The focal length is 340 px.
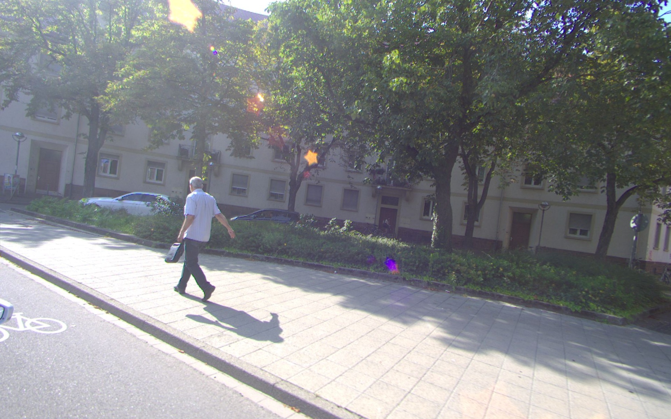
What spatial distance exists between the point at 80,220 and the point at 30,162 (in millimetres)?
16959

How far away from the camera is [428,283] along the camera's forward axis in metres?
7.29

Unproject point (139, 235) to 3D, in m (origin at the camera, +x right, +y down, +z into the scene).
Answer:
(-5.18, 0.42, 9.07)

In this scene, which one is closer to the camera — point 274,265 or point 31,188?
point 274,265

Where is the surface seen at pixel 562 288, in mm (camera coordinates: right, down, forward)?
(4616, 1373, 7076)

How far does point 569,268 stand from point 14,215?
18693 mm

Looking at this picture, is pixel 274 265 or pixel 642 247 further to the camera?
pixel 642 247

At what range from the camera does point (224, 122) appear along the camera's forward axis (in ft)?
40.9

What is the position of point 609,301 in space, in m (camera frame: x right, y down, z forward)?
(5.00, 1.46, 6.32)

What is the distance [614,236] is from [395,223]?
46.3ft

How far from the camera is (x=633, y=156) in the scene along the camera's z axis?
7226 mm

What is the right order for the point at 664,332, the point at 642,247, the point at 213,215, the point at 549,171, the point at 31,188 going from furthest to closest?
1. the point at 31,188
2. the point at 642,247
3. the point at 549,171
4. the point at 664,332
5. the point at 213,215

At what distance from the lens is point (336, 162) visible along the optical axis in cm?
2788

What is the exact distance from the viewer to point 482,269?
24.0 feet

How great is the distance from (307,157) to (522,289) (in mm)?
22750

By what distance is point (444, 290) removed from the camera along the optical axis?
7.16 metres

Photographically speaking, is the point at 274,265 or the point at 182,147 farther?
the point at 182,147

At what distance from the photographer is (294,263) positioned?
798 cm

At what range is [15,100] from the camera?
19046 mm

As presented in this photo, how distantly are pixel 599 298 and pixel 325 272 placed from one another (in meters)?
5.35

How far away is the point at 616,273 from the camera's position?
8.55m

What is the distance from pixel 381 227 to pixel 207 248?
23218 millimetres

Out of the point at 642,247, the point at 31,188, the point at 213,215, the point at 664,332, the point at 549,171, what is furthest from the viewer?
the point at 31,188
